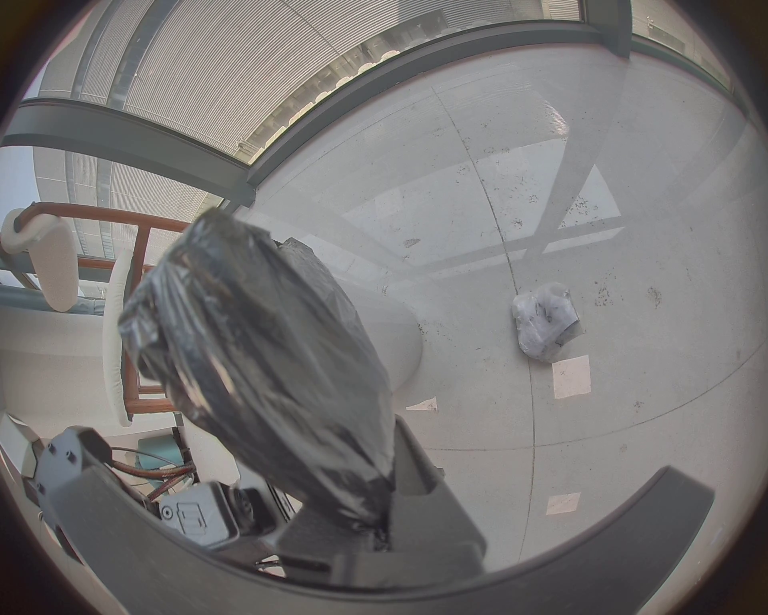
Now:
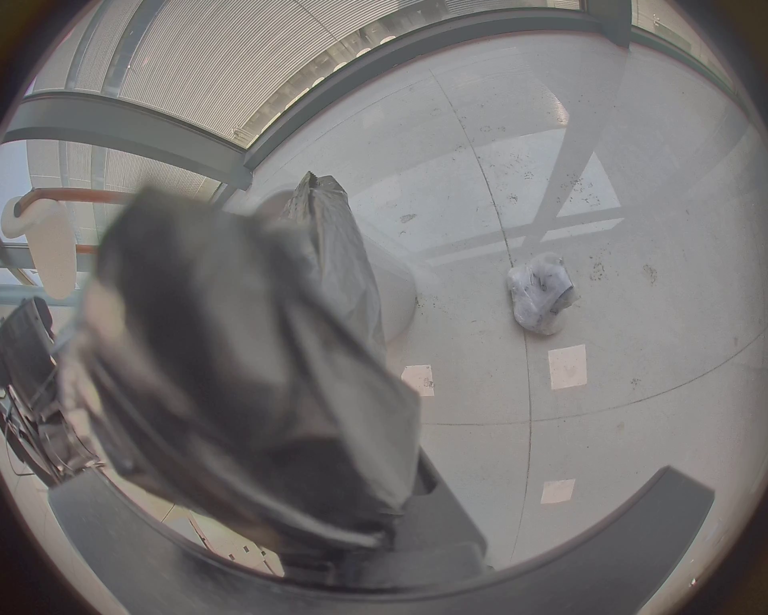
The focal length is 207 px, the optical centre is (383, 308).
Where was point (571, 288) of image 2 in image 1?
[577, 322]
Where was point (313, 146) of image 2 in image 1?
[316, 165]
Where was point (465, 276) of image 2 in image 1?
[470, 303]
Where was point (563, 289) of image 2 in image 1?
[569, 322]
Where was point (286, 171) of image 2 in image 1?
[289, 190]
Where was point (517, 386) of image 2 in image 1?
[521, 413]
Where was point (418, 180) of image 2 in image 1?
[421, 203]
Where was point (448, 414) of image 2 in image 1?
[451, 440]
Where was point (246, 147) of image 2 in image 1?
[250, 163]
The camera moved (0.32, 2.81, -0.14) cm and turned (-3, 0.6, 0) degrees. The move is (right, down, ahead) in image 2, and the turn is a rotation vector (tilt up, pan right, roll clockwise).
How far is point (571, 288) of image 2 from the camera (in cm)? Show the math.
Match in image 1: (577, 322)
Lens distortion: too large to triangulate
Depth by eye ≈ 18.5 cm
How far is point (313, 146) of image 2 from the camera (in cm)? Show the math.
Match in image 1: (316, 165)
Lens distortion: too large to triangulate
Depth by eye ≈ 52.4 cm
